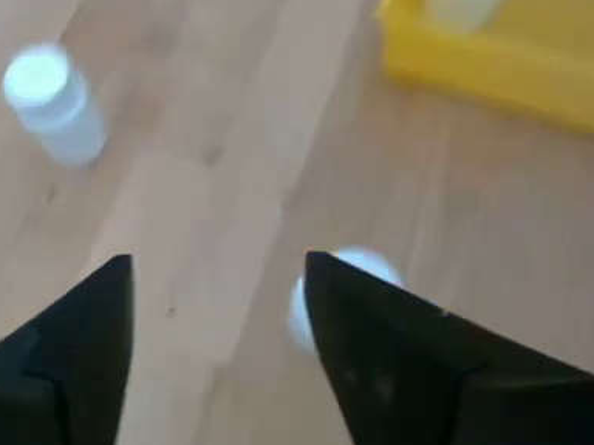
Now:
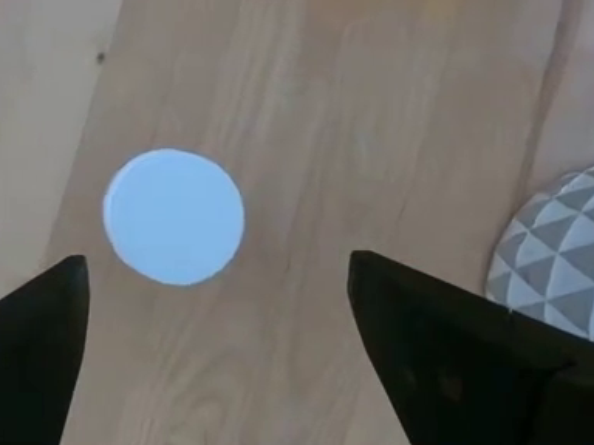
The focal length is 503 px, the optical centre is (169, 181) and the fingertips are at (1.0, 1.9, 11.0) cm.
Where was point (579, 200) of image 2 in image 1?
out of view
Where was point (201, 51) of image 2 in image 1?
[362, 201]
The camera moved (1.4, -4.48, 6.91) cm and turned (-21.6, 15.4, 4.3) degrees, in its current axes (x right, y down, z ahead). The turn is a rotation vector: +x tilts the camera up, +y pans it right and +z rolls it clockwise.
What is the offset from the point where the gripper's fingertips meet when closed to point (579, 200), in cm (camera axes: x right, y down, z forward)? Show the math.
Same point in image 1: out of view, so can't triangulate
Depth ≈ 18.3 cm
Right of the camera ≈ 15.1 cm
Down from the camera ≈ 0.7 cm
From the fingertips = (right, down, depth) − fingertips = (15.1, 0.7, 18.3) − (1.0, 1.9, 11.0) = (14.1, -1.2, 7.3) cm
Would the fingertips close on that exact spot? no
